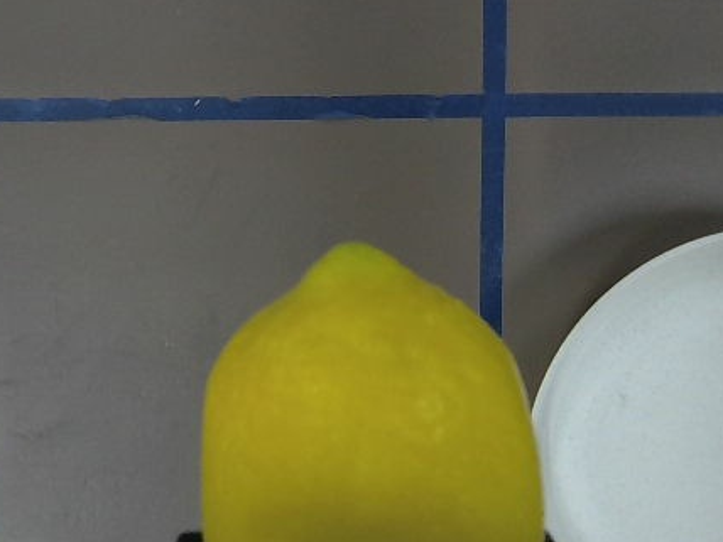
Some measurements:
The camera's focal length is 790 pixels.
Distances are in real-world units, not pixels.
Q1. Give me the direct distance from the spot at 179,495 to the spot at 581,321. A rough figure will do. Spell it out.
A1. nineteen centimetres

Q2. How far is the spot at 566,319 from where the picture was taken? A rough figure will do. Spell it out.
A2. thirty-six centimetres

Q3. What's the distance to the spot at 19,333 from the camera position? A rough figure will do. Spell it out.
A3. thirty-four centimetres

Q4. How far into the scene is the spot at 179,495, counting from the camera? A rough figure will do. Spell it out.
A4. thirty-five centimetres

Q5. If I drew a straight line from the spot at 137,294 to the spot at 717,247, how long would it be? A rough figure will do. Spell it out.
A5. twenty-four centimetres

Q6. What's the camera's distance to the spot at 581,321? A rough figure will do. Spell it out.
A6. thirty-three centimetres

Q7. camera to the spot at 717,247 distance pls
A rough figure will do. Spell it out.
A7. thirty-three centimetres

